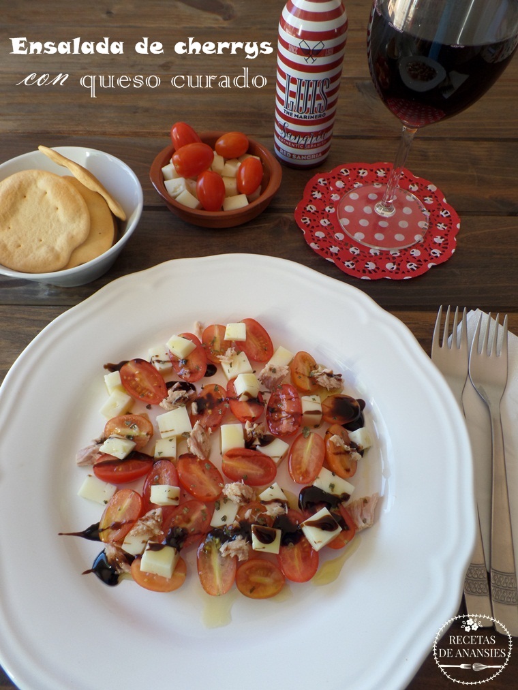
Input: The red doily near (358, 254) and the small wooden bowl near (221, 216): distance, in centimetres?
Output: 10.0 cm
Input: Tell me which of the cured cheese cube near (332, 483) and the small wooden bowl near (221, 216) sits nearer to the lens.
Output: the cured cheese cube
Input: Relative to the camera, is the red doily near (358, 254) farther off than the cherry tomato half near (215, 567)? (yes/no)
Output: yes
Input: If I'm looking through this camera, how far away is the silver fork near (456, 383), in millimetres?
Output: 398 mm
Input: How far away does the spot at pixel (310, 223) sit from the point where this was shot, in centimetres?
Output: 48.8 cm
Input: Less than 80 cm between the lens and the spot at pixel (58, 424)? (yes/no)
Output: yes
